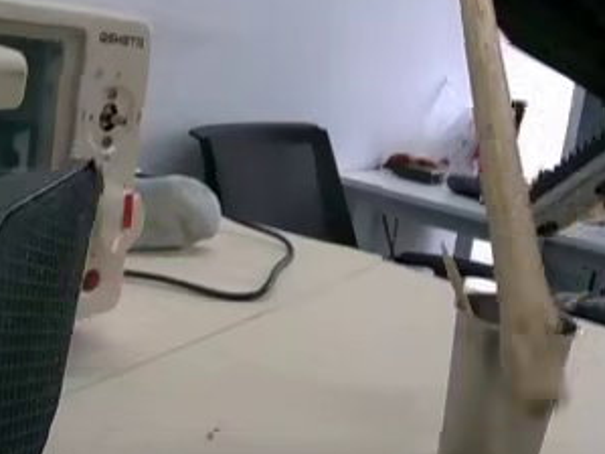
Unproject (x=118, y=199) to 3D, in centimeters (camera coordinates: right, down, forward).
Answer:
(-11.1, -1.7, 48.6)

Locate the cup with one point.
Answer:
(498, 394)

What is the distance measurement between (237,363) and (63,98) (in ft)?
0.652

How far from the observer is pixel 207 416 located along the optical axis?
0.444 metres

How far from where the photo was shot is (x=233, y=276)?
27.80 inches

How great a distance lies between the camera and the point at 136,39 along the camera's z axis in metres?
0.464

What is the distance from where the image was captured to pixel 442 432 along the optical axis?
16.93 inches

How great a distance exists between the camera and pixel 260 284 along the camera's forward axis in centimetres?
69.1

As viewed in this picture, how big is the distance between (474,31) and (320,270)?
2.076 feet

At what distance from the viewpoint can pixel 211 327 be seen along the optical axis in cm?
57.0

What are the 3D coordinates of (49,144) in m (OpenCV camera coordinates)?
(-0.139, -0.045, 0.440)

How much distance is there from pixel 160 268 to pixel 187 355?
0.183m

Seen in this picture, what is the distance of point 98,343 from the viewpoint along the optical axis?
20.04 inches

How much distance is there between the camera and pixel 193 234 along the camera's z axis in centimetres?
74.5
